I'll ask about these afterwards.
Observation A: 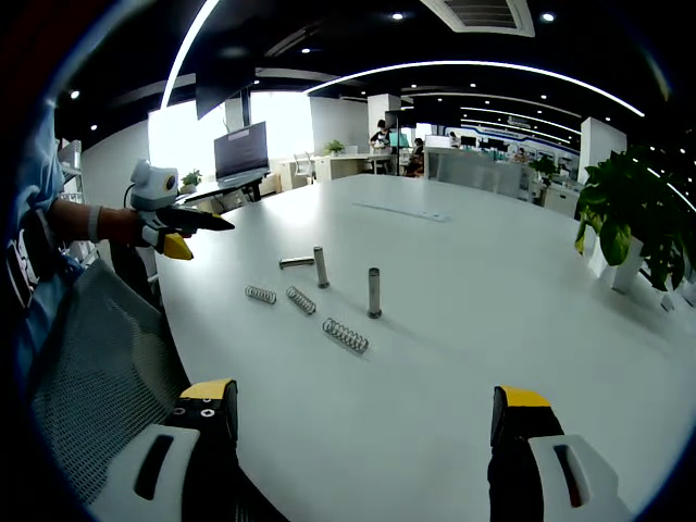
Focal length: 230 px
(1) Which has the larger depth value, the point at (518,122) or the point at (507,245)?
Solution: The point at (518,122).
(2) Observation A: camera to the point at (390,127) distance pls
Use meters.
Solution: Around 3.4 metres.
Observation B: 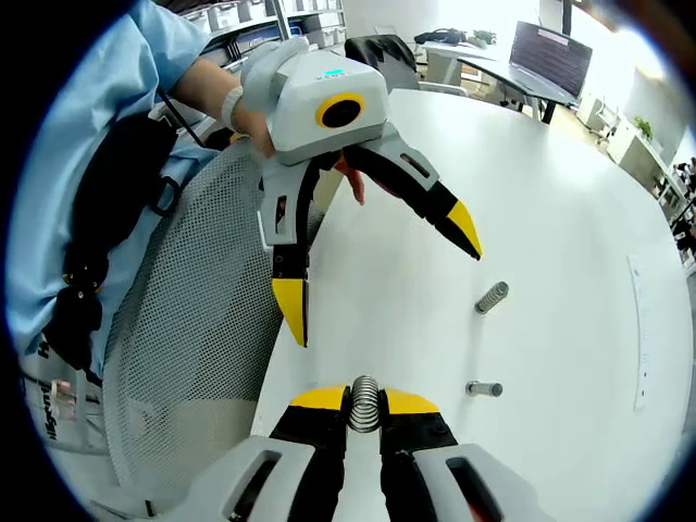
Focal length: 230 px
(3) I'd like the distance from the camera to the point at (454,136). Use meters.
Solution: Around 0.4 metres.
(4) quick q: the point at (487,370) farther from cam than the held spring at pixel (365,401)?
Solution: Yes.
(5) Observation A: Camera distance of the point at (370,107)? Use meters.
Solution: Around 4.3 metres.
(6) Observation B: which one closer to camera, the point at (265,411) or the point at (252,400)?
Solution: The point at (265,411).
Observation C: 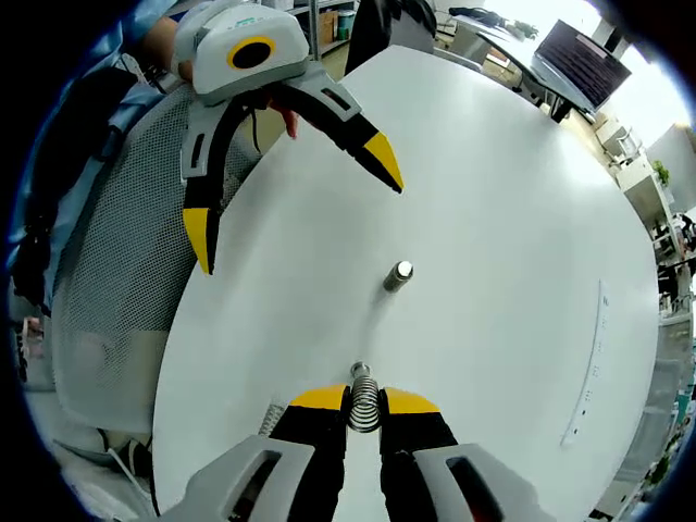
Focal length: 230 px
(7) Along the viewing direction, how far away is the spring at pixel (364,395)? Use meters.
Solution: Around 0.1 metres.
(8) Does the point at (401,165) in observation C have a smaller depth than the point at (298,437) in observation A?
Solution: No.
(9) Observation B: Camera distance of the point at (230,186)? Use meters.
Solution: Around 0.2 metres.
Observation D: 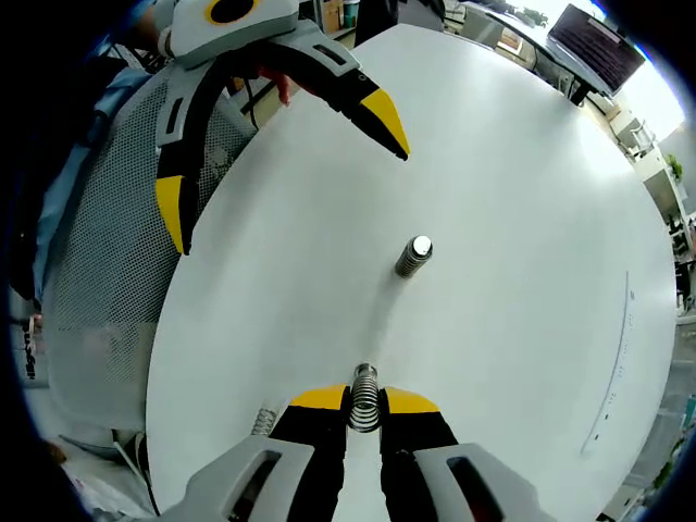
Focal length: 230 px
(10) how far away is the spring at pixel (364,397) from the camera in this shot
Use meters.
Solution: Around 0.1 metres.
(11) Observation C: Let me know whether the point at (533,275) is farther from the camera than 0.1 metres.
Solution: Yes.
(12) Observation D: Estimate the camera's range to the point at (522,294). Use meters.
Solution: Around 0.2 metres.
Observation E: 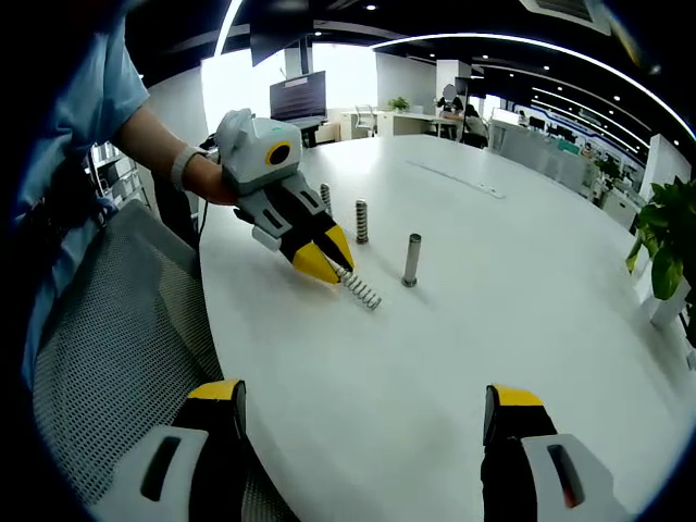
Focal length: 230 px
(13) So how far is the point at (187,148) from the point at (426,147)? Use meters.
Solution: Around 0.9 metres.
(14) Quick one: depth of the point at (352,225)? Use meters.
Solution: Around 0.3 metres.
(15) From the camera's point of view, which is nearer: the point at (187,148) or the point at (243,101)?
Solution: The point at (187,148).
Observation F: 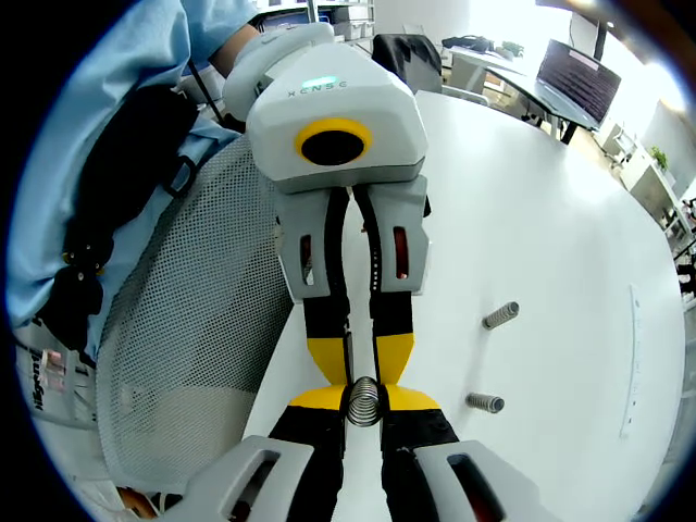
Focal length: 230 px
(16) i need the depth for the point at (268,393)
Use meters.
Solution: Around 0.2 metres.
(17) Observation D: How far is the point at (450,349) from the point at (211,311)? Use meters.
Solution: Around 0.2 metres.
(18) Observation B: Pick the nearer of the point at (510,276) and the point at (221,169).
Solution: The point at (221,169).
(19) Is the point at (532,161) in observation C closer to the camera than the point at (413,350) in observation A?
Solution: No.
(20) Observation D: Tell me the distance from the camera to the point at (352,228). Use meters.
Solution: Around 0.2 metres.
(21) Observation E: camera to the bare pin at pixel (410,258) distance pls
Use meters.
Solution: Around 0.2 metres.
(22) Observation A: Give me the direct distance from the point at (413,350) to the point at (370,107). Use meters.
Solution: Around 5.8 metres.
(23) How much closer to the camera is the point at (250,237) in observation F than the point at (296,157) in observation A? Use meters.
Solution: 3.8 metres.
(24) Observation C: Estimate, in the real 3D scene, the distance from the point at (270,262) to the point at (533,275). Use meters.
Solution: Around 0.3 metres.
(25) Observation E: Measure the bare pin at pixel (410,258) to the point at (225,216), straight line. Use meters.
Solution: Around 0.4 metres.
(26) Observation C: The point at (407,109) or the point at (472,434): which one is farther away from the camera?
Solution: The point at (407,109).
